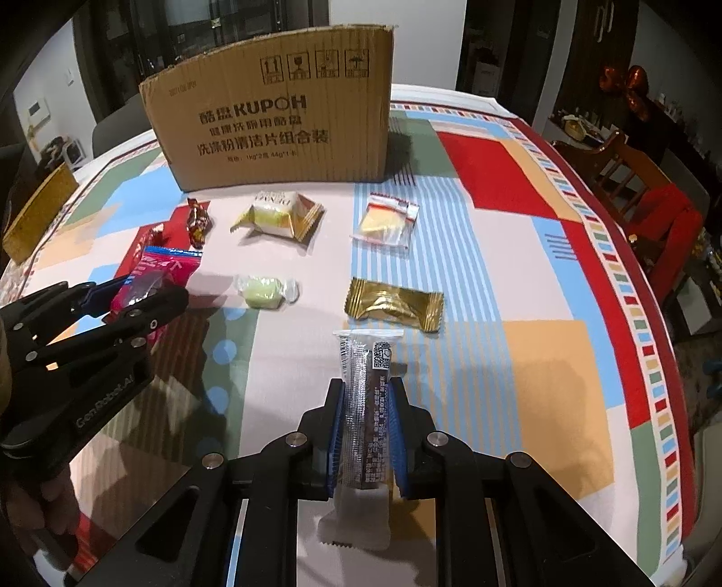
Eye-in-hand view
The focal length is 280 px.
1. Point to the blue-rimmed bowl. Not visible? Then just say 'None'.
None
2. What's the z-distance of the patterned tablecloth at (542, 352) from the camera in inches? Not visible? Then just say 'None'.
~6.2 in
